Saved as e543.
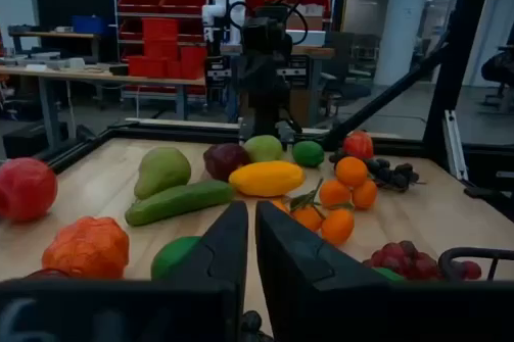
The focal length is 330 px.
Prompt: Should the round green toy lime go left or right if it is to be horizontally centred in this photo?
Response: right

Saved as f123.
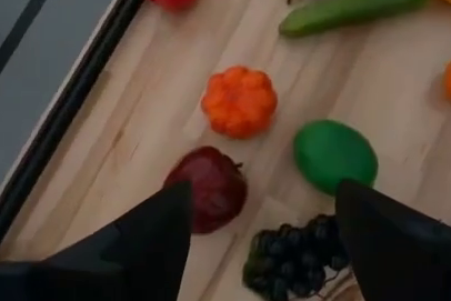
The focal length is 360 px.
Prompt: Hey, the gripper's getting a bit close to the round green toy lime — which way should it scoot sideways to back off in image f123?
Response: left

